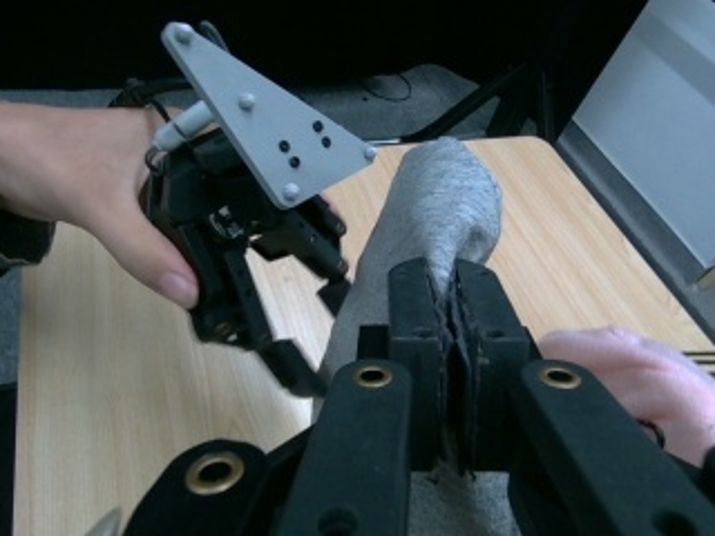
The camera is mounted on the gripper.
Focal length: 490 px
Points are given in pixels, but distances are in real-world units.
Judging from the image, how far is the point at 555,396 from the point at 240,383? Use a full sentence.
distance from the point at 555,396 to the point at 240,383 is roughly 13.2 inches
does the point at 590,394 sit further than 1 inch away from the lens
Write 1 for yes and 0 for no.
1
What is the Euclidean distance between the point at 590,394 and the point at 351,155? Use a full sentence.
The direct distance between the point at 590,394 and the point at 351,155 works out to 6.9 inches.
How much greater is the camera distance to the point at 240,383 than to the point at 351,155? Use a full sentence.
The depth gap between the point at 351,155 and the farther point at 240,383 is 5.9 inches.
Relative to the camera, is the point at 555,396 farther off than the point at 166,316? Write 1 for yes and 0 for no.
0
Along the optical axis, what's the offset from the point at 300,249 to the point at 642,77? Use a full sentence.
Compared with the point at 300,249, the point at 642,77 is farther from the lens by 45.5 inches.
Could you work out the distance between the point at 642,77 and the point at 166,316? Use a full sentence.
The distance of the point at 642,77 from the point at 166,316 is about 62.2 inches.
